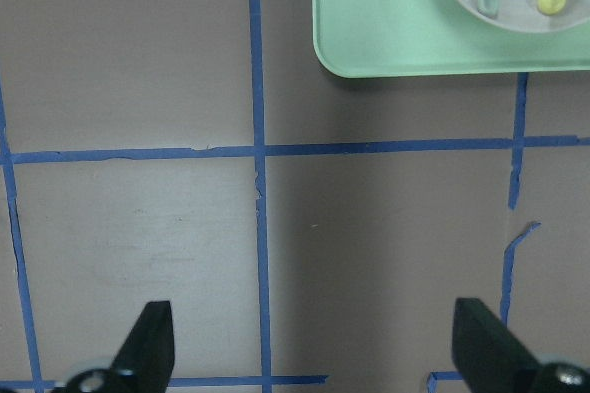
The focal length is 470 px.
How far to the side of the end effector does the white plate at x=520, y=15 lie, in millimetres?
Right 196 millimeters
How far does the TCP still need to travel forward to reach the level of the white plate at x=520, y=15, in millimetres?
Approximately 293 millimeters
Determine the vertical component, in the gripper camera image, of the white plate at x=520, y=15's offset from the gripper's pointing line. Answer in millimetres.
Up 145 millimeters
